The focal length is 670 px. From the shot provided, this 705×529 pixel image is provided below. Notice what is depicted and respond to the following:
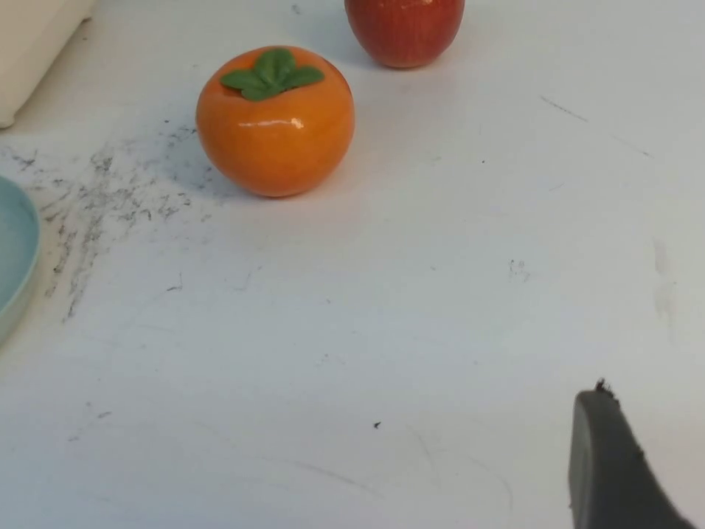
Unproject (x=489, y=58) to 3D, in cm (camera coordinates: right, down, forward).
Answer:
(9.7, -14.6, 47.3)

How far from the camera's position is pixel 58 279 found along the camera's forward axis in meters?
0.340

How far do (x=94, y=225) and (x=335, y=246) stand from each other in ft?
0.429

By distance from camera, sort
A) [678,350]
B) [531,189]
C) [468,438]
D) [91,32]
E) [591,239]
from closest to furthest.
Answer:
[468,438]
[678,350]
[591,239]
[531,189]
[91,32]

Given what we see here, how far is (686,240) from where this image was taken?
12.53 inches

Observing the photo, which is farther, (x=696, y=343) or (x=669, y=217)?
(x=669, y=217)

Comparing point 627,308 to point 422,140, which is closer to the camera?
point 627,308

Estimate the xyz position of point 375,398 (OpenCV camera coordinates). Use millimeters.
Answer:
(9, 54, 268)

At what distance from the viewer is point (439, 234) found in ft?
1.113

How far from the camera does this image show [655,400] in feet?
0.831

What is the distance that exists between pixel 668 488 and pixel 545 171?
0.194 metres

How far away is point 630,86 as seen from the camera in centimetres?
42.9

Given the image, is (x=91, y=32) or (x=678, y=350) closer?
(x=678, y=350)

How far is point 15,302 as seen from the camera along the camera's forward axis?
30.8 centimetres

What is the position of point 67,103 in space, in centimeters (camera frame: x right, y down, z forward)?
(-18.9, -10.7, 46.9)

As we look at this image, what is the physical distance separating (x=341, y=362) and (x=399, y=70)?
0.260m

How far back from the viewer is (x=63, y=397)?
28.6cm

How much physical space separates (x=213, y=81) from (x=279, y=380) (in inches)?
6.62

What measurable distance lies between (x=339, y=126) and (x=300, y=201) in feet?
0.156

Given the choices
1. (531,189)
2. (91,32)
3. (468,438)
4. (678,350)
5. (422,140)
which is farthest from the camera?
(91,32)

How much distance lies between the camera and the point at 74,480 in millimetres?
256

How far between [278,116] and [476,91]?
0.543ft

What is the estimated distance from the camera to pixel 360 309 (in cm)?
30.5
